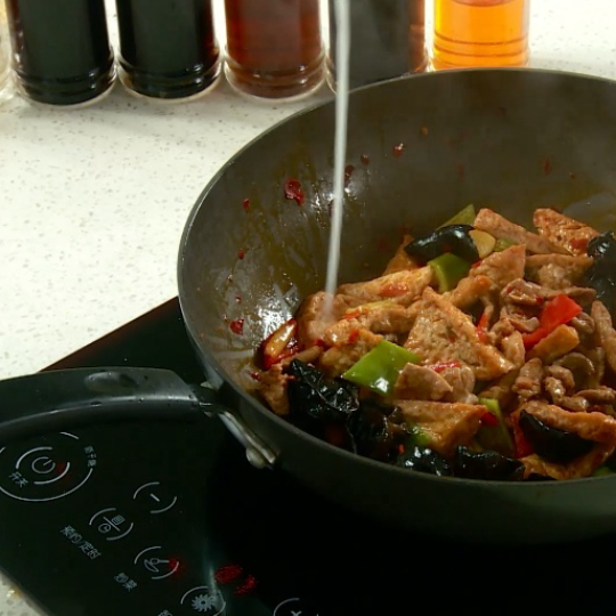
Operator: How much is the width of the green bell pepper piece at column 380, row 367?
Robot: Side to side, the width of the green bell pepper piece at column 380, row 367 is about 0.021m.
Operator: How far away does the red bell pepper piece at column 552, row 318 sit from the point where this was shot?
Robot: The red bell pepper piece at column 552, row 318 sits 0.807m from the camera.
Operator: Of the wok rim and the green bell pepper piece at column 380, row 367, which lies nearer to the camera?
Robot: Of the wok rim and the green bell pepper piece at column 380, row 367, the one in front from the camera's view is the wok rim.
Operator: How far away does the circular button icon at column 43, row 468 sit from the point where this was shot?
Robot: Seen from the camera, the circular button icon at column 43, row 468 lies at a depth of 0.715m.
